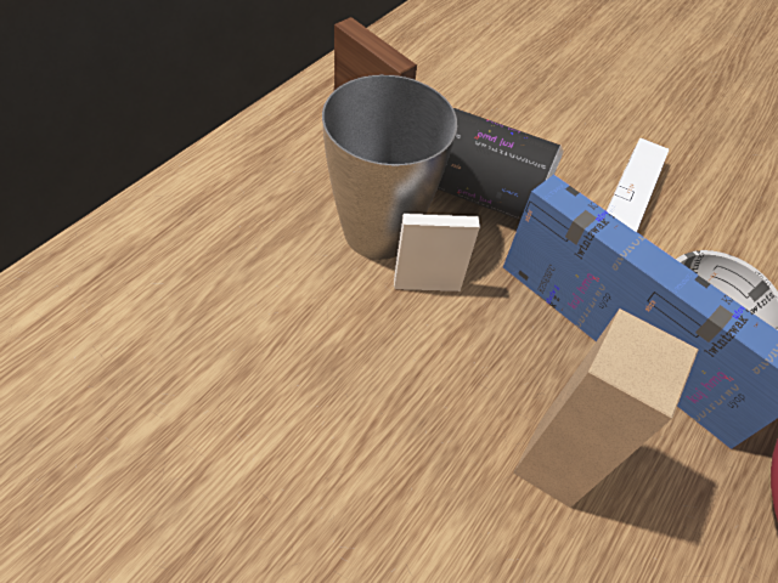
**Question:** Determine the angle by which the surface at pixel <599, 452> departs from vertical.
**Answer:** about 0 degrees

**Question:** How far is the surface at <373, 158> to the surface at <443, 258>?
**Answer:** about 11.6 cm

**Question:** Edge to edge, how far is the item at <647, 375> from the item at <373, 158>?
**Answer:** about 16.7 cm

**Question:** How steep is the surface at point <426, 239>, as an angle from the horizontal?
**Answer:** about 90 degrees

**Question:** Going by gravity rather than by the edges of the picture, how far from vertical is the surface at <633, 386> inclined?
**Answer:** about 89 degrees

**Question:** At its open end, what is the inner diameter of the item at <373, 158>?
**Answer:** about 9.6 cm

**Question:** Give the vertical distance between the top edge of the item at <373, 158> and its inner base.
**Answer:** about 12.5 cm

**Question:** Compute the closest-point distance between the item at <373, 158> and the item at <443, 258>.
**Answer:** about 0.8 cm

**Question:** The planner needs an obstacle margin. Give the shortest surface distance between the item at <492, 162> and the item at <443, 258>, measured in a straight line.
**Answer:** about 7.2 cm

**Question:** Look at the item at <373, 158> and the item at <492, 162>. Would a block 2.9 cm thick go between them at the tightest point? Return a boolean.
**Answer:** false

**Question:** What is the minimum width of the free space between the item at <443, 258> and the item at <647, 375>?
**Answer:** about 12.8 cm

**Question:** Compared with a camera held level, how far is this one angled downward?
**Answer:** about 55 degrees

